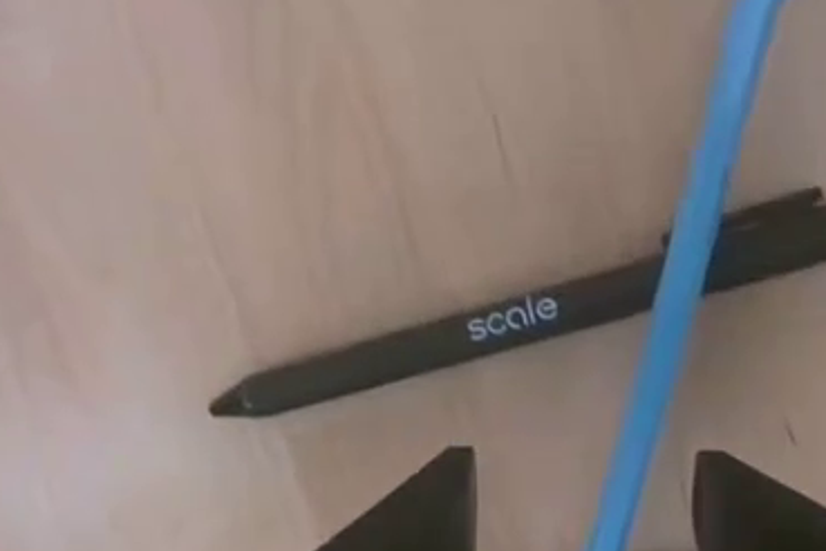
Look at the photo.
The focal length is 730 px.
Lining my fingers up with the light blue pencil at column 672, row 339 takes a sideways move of 1.8 centimetres to the right.
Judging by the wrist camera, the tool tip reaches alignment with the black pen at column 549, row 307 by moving up.
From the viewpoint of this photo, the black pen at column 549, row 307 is 14.2 centimetres away.
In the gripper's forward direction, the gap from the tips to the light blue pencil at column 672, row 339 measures 3.4 centimetres.
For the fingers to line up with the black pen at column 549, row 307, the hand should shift 0.5 centimetres to the left.
